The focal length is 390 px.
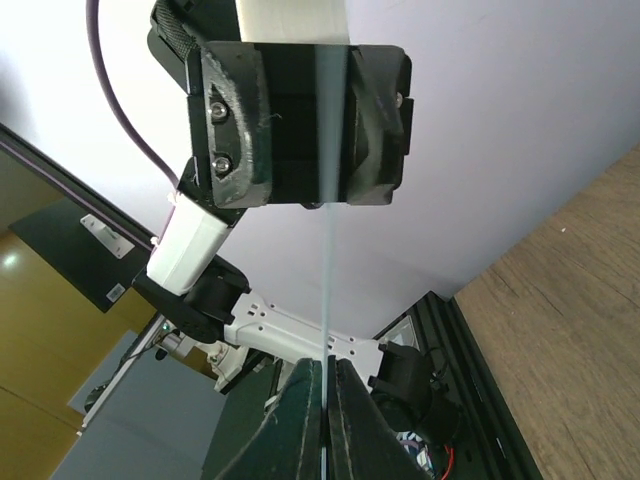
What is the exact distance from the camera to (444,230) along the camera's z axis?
735 mm

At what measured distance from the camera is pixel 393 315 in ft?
2.70

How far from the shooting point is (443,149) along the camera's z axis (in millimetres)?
676

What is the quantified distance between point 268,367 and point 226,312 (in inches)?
34.44

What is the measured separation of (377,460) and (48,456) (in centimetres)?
383.3

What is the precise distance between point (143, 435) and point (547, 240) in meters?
3.35

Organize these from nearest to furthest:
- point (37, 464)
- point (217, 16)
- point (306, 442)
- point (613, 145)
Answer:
point (306, 442) < point (217, 16) < point (613, 145) < point (37, 464)

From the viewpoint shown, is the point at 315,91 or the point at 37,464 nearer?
the point at 315,91

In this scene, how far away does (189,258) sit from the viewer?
1.341ft

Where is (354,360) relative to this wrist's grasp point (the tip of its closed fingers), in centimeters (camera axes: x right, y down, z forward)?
(4.2, 11.0, 37.1)

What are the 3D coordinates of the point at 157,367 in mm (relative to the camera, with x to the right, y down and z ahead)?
(-1395, 1108, 3369)

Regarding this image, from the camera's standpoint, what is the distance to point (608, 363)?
1.365 ft

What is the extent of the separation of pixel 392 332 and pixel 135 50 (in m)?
0.69

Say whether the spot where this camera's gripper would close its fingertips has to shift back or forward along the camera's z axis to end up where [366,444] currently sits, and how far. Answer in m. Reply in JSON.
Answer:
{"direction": "back", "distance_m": 0.038}

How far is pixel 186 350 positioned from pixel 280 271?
1.026ft

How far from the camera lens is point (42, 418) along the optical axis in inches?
117.24

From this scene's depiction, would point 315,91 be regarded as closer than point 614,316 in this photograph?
Yes

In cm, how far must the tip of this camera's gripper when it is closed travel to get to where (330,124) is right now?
11.7

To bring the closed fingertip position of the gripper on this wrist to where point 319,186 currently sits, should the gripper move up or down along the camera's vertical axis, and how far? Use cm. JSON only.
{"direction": "up", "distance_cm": 5.9}

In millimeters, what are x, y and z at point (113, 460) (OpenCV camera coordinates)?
(-1531, 1652, 2889)

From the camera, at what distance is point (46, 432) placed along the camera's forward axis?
295.3cm

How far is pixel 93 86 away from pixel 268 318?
50.6cm

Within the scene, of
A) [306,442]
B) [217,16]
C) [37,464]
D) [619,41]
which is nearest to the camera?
[306,442]

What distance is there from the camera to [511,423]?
1.513 feet

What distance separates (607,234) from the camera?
0.52 meters

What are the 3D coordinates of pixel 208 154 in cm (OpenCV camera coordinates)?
(-5.2, -4.1, 18.5)
